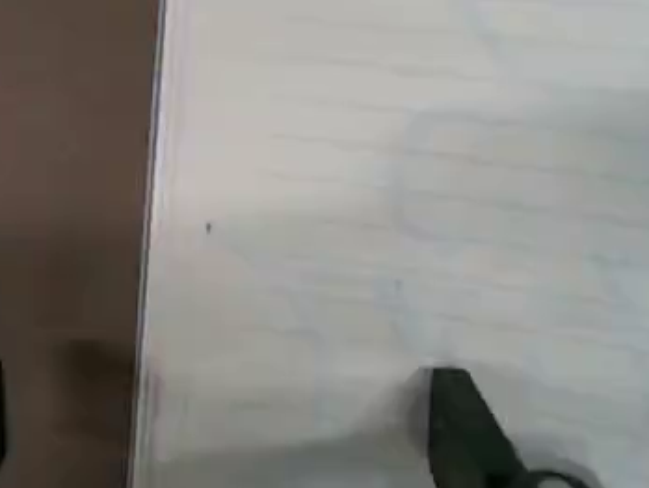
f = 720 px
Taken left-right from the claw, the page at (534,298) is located 6 cm right.
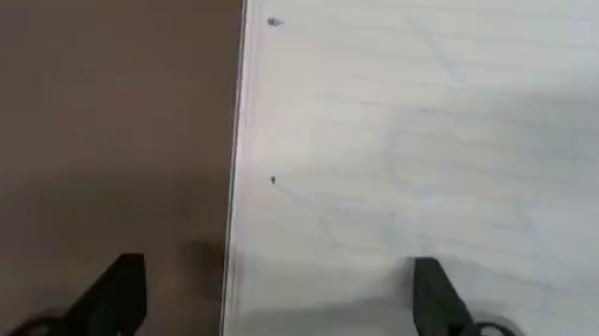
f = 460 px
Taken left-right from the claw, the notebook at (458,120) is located 6 cm right.
